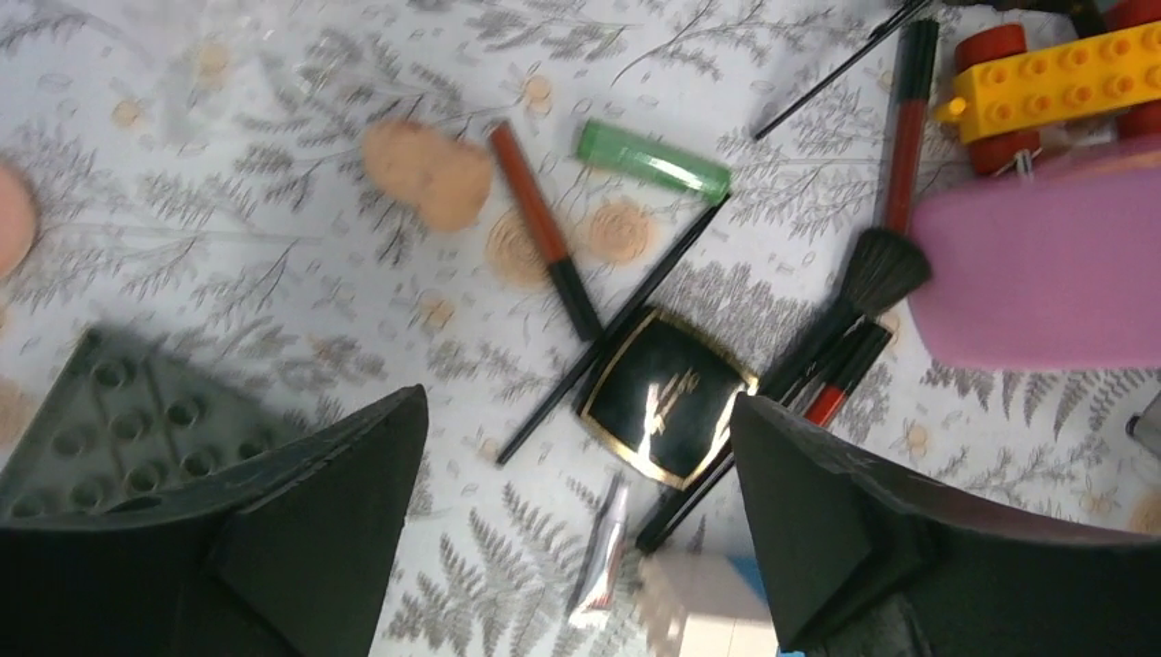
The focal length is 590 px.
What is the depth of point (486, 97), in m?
0.262
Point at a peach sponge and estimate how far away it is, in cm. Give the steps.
Location: (427, 173)
Edges: (361, 151), (485, 198)
Size in the image = sqrt((485 - 361)^2 + (198 - 151)^2) = 133 px
Real size: about 5.2 cm
Depth = focal length * real size / size in the image = 590 * 5.2 / 133 = 23.1 cm
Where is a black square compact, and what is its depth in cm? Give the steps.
Location: (667, 394)
Edges: (624, 460), (710, 343)
Size in the image = sqrt((710 - 624)^2 + (460 - 343)^2) = 145 px
Real size: about 6.4 cm
Depth = focal length * real size / size in the image = 590 * 6.4 / 145 = 26.0 cm
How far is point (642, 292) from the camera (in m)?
0.269
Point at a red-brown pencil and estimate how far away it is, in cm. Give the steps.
Location: (544, 225)
Edges: (496, 127), (594, 339)
Size in the image = sqrt((594 - 496)^2 + (339 - 127)^2) = 234 px
Real size: about 10.1 cm
Depth = focal length * real size / size in the image = 590 * 10.1 / 234 = 25.5 cm
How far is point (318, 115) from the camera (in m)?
0.254
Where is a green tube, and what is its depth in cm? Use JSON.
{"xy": [652, 159], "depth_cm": 25.5}
